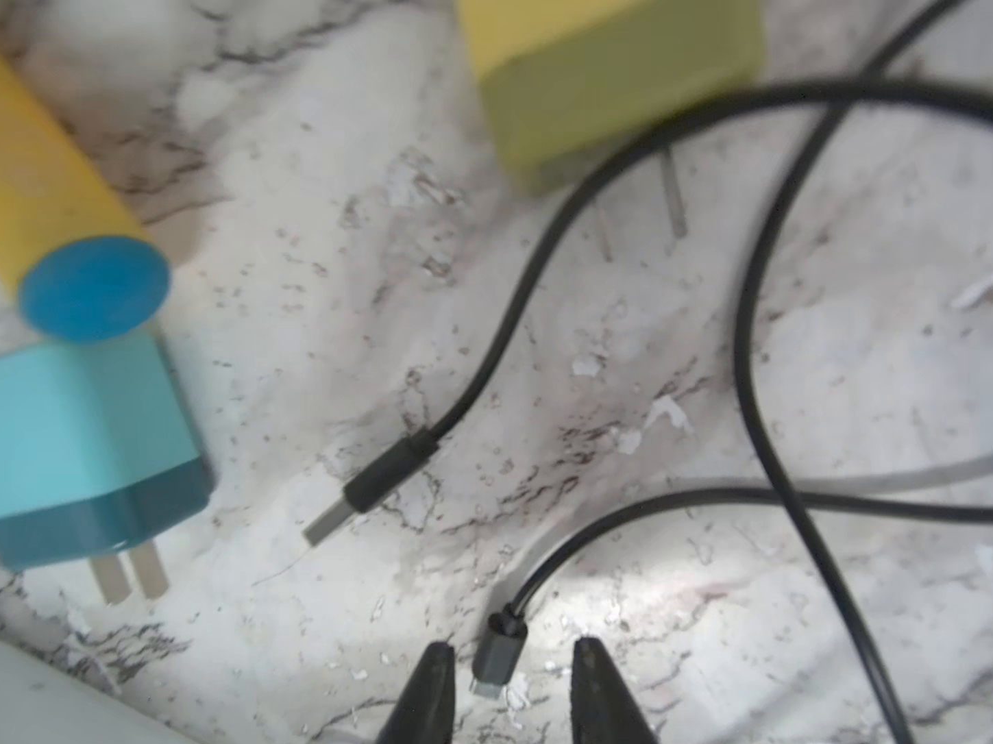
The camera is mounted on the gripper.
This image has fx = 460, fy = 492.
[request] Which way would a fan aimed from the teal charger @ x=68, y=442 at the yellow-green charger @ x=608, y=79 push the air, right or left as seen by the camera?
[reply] right
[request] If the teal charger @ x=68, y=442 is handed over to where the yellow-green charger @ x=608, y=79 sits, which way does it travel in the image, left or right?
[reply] right
